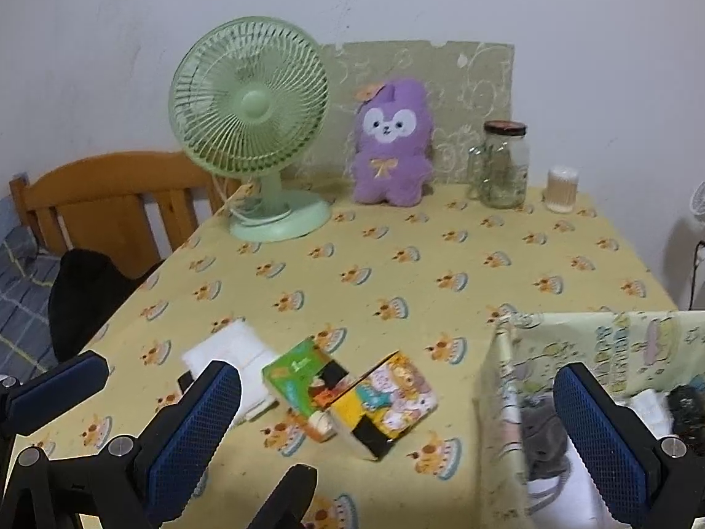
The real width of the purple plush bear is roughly 0.123 meters.
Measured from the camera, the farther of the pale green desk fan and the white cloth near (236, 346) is the pale green desk fan.
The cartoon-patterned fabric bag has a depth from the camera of 0.228 meters.
